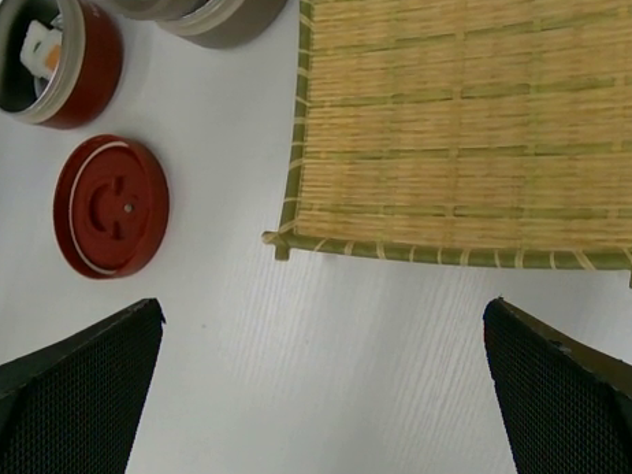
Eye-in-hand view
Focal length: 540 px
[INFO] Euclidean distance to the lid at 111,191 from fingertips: 0.345 m
